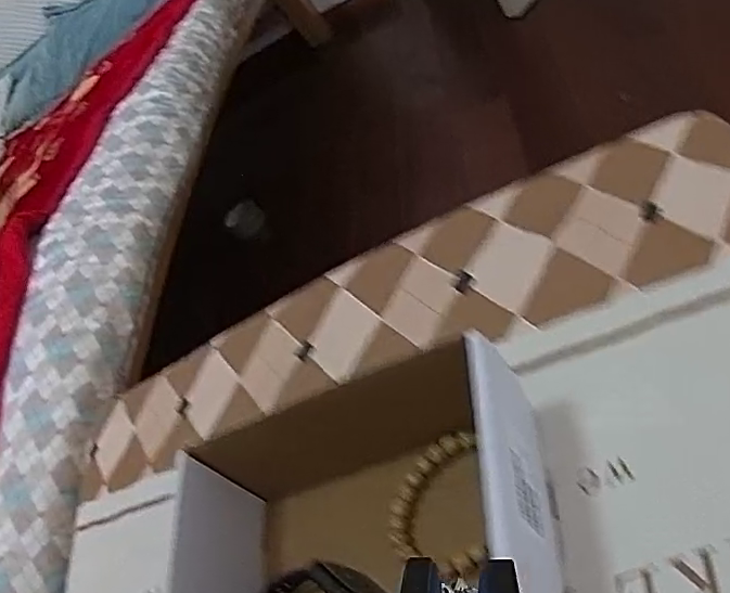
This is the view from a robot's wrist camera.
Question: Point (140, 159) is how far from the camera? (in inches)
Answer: 38.0

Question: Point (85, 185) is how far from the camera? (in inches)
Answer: 37.1

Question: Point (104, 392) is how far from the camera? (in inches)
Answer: 26.9

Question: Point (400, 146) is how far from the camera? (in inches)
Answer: 56.8

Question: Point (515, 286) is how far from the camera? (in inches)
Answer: 15.2

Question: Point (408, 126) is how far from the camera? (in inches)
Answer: 58.3

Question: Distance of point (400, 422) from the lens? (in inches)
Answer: 13.3

